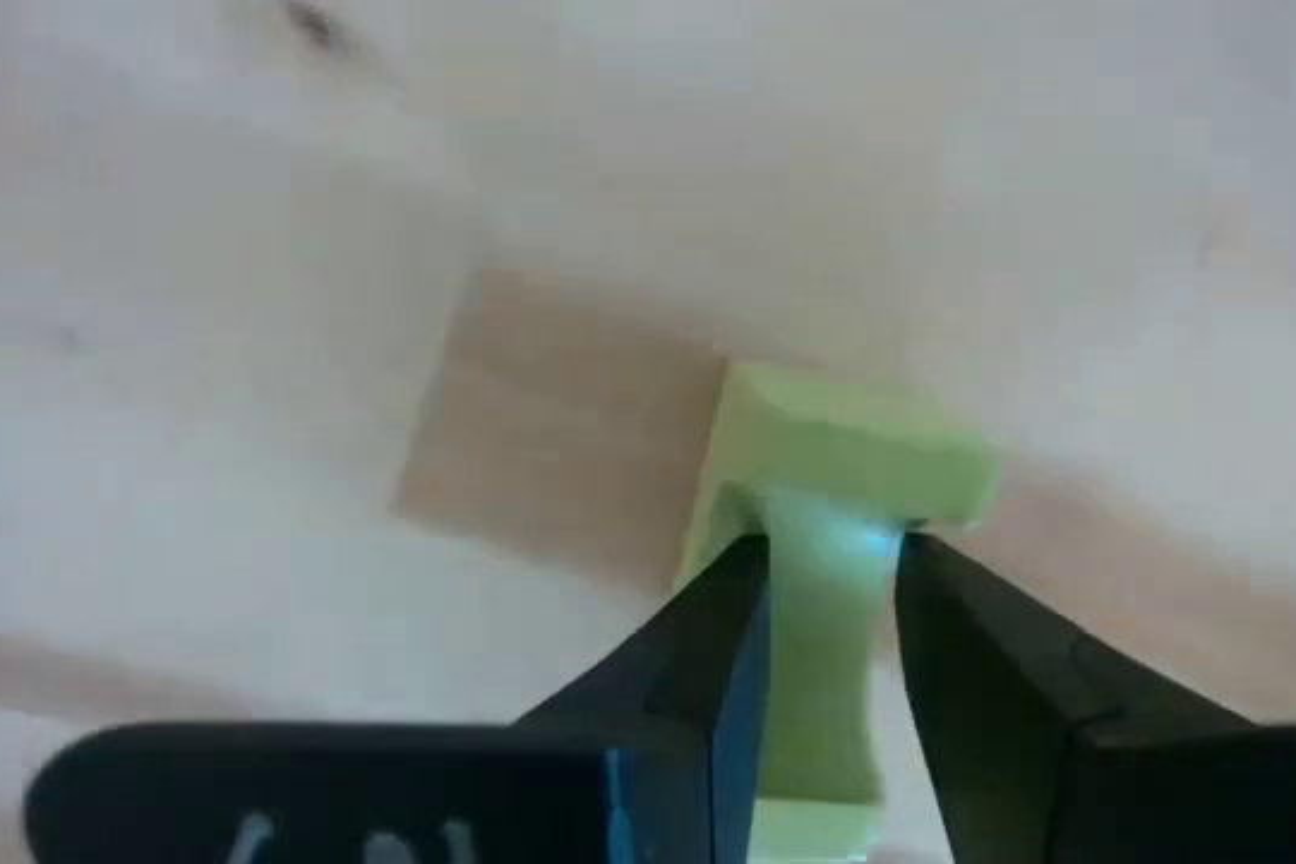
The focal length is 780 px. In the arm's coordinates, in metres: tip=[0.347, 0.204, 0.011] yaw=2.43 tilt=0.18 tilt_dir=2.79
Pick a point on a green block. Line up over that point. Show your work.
Green block: at (829, 514)
Going straight down, the gripper lands at: (815, 528)
Error right in the picture: about 0.002 m
Error up in the picture: about 0.002 m
Picture right, in the arm's axes = (cos(yaw), sin(yaw)) = (cos(2.43), sin(2.43)) = (-0.757, 0.653)
Picture up, in the arm's axes = (-sin(yaw), cos(yaw)) = (-0.653, -0.757)
Move = error right * picture right + error up * picture up = 0.002 * (-0.757, 0.653) + 0.002 * (-0.653, -0.757) = (-0.003, 0.000) m
New position = tip + move = (0.347, 0.204) + (-0.003, 0.000) = (0.344, 0.204) m
Distance to move = sqrt((-0.003)^2 + 0.000^2) = 0.003 m
Lined up already (within 0.02 m)? 0.003 < 0.02, so yes
